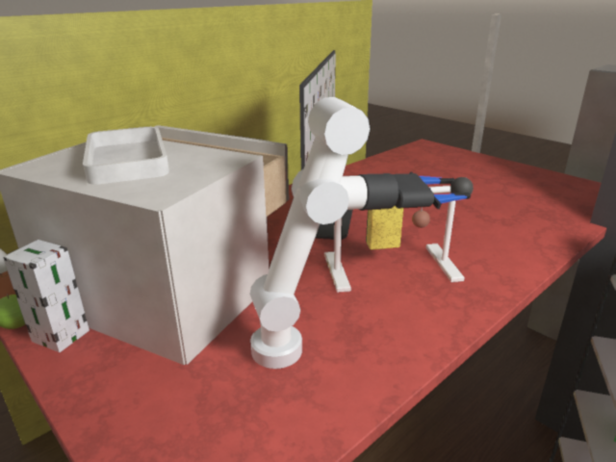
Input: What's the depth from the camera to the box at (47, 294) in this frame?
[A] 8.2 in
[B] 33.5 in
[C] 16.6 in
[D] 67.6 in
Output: [B]
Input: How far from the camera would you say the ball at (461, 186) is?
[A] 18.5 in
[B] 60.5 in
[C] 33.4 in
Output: [C]
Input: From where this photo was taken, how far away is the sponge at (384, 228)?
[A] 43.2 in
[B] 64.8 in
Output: [A]
